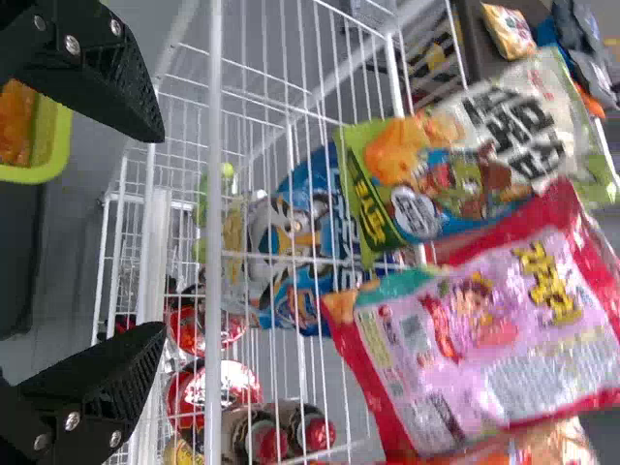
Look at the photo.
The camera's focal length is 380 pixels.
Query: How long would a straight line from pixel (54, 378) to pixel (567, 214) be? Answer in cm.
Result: 32.7 cm
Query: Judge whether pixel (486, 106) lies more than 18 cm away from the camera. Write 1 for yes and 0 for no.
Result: 1
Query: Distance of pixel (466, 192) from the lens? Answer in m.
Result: 0.334 m
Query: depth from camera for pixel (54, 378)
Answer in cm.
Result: 11.5 cm
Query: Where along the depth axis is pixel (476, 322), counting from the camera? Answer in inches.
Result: 11.5 in
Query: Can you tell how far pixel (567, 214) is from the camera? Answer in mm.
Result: 288 mm
